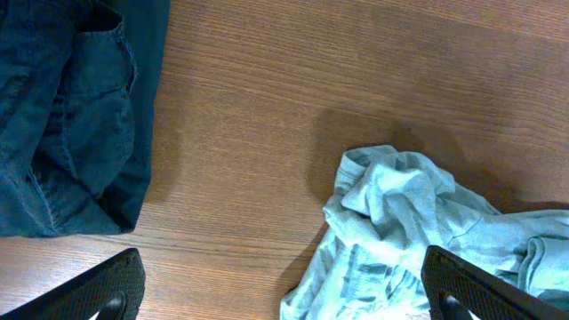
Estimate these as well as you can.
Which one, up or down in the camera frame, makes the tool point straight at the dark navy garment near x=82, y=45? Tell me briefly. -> Up in the wrist-cam view.
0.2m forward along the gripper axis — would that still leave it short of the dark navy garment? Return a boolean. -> False
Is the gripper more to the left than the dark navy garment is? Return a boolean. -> False
